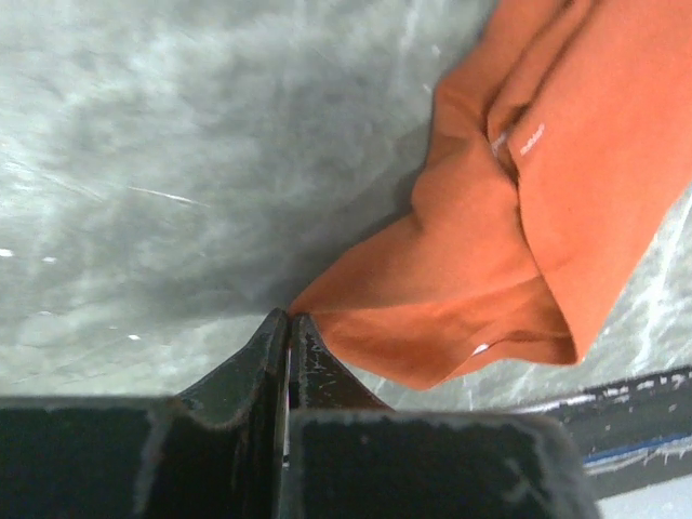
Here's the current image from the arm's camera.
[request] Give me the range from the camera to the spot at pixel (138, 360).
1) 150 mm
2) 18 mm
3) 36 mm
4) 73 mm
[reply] 1)
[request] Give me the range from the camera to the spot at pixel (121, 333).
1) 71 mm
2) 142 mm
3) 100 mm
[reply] 2)
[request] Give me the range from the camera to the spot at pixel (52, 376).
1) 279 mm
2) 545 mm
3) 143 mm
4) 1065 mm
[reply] 3)
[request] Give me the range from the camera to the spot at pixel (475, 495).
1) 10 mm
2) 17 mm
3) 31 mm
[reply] 3)
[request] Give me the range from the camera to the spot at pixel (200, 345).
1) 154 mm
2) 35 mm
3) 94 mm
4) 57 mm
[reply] 1)
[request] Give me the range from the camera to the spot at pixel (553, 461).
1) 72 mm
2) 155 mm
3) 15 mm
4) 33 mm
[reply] 4)
